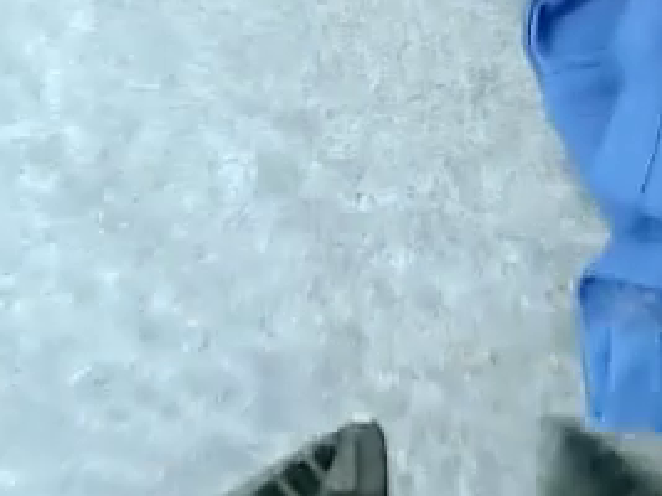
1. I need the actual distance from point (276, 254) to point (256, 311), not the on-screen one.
13 mm
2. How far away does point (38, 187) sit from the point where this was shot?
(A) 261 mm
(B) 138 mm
A
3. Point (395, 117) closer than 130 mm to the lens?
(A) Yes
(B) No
B
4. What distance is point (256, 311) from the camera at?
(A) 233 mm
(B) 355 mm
A
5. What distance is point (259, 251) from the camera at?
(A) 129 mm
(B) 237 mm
B
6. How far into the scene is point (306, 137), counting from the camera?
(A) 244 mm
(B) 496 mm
A
